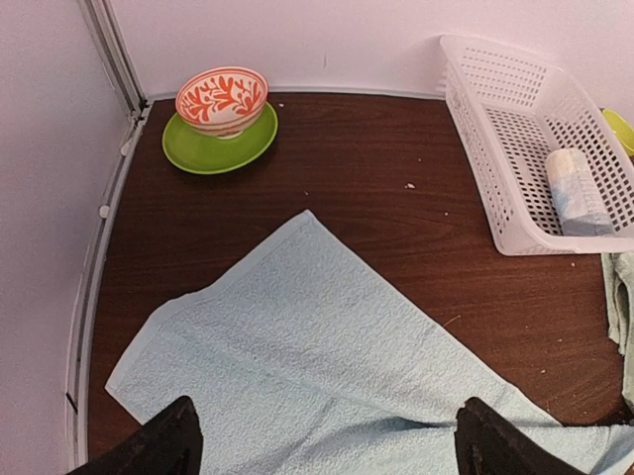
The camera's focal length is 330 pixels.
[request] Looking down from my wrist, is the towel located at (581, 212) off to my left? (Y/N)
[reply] N
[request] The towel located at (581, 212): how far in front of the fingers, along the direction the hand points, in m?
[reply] 0.271
